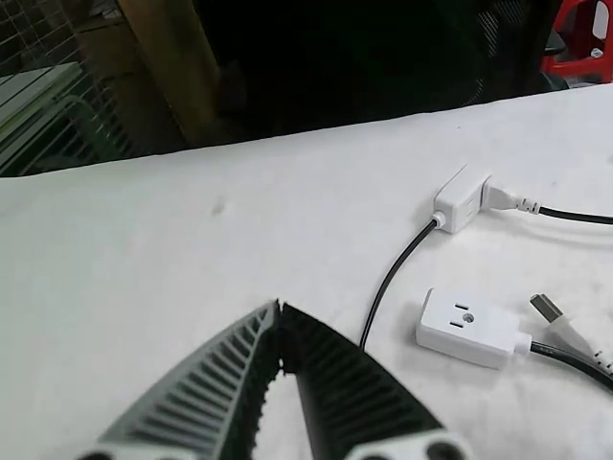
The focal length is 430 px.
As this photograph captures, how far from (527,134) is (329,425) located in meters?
0.368

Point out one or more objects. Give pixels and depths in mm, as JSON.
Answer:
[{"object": "socket", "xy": [468, 327], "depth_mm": 227}, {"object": "plug", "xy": [555, 310], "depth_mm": 228}]

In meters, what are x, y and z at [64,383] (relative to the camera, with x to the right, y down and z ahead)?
(-0.153, 0.096, 0.273)

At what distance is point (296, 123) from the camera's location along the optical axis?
23.95 inches

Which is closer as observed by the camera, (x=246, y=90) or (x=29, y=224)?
(x=29, y=224)

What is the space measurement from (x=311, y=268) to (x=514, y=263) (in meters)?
0.133

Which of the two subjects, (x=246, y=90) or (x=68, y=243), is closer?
(x=68, y=243)

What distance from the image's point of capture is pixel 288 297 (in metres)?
0.292

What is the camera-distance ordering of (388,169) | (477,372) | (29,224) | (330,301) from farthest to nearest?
1. (29,224)
2. (388,169)
3. (330,301)
4. (477,372)

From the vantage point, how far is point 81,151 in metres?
0.795

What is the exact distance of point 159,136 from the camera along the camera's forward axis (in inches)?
40.35

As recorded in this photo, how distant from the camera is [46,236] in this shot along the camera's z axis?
40.5cm

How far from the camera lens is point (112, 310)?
1.031 feet

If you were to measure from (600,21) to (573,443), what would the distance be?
1.869 metres

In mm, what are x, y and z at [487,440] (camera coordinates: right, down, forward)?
(84, 98, 204)

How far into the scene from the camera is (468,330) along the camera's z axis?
22.6 centimetres

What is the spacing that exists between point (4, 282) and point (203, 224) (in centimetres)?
17.3

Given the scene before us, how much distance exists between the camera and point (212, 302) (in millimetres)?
301
